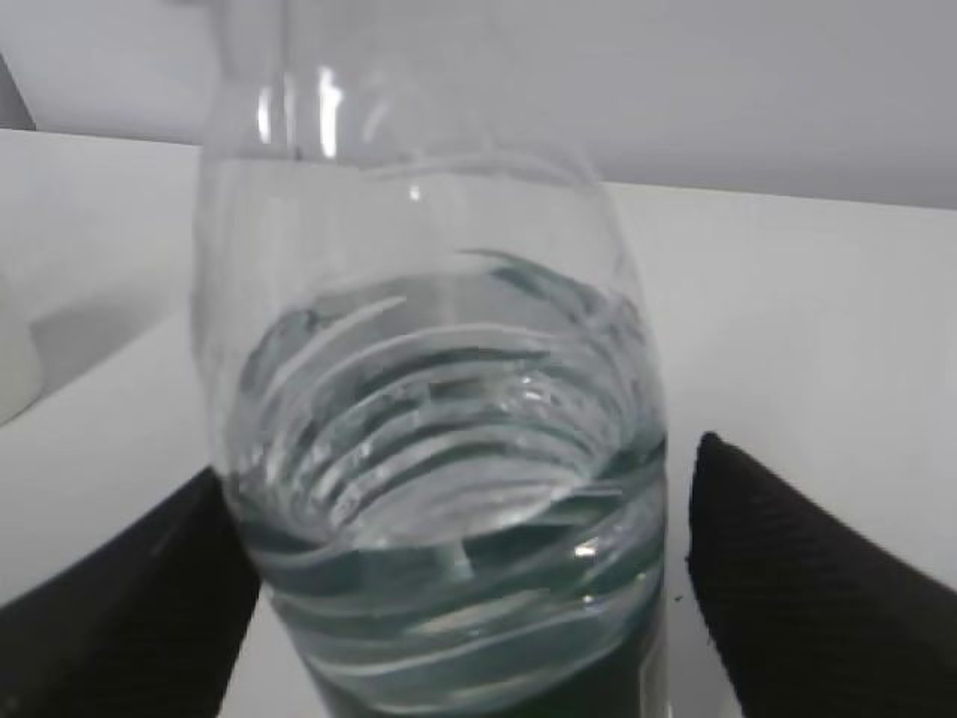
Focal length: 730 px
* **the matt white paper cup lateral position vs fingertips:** 7.1 in left
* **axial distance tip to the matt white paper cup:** 6.7 in
